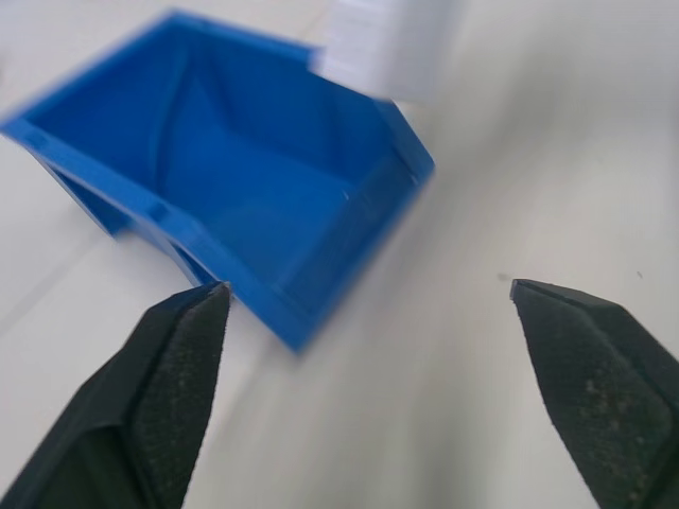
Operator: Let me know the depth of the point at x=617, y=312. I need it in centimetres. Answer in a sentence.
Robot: In camera coordinates, the point at x=617, y=312 has a depth of 7.4 centimetres.
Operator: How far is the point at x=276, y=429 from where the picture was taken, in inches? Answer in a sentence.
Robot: The point at x=276, y=429 is at a depth of 6.5 inches.
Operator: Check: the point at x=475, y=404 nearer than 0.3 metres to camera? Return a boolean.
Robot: True
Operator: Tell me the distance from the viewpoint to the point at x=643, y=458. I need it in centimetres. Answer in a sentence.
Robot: The distance from the camera to the point at x=643, y=458 is 6.2 centimetres.
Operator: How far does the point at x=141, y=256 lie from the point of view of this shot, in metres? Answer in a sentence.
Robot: Relative to the camera, the point at x=141, y=256 sits at a depth of 0.229 metres.
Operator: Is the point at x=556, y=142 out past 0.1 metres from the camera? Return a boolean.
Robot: True
